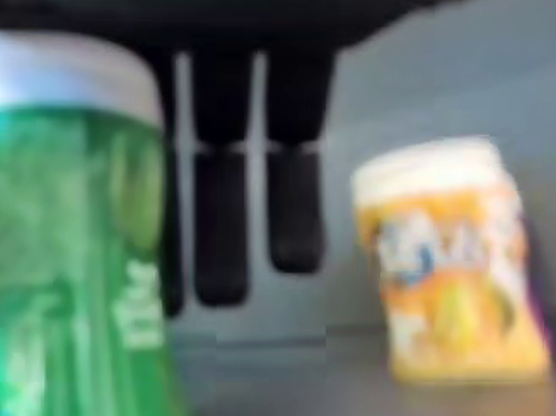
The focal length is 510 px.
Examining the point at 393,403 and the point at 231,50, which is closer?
the point at 231,50

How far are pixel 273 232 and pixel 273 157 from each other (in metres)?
0.018

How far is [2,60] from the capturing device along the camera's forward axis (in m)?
0.070

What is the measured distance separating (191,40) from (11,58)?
0.091 feet

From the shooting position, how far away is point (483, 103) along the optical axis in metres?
0.255

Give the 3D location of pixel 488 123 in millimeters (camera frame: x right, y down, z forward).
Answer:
(99, -41, 254)

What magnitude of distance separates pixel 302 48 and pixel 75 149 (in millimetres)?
42

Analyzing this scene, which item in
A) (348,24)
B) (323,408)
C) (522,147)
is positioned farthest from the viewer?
(522,147)

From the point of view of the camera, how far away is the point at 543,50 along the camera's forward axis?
24.3cm

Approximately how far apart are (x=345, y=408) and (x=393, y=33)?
0.645 feet

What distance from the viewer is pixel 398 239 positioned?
0.172 meters

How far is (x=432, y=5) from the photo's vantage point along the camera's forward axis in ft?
0.220

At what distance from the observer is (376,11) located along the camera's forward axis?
2.59 inches

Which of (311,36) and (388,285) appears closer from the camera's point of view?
(311,36)

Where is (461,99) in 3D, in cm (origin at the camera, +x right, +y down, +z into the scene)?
(8.9, -5.4, 26.0)

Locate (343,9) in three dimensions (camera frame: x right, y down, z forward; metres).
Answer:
(0.008, -0.025, 0.064)

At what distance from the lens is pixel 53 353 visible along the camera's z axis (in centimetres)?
7.3

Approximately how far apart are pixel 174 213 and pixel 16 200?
0.139ft

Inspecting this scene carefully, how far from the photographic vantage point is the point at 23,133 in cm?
7.2

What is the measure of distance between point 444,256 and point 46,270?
0.128 m

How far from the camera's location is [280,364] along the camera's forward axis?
0.213 m

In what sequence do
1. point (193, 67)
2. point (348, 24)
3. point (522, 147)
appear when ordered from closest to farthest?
1. point (348, 24)
2. point (193, 67)
3. point (522, 147)

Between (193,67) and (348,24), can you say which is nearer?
(348,24)
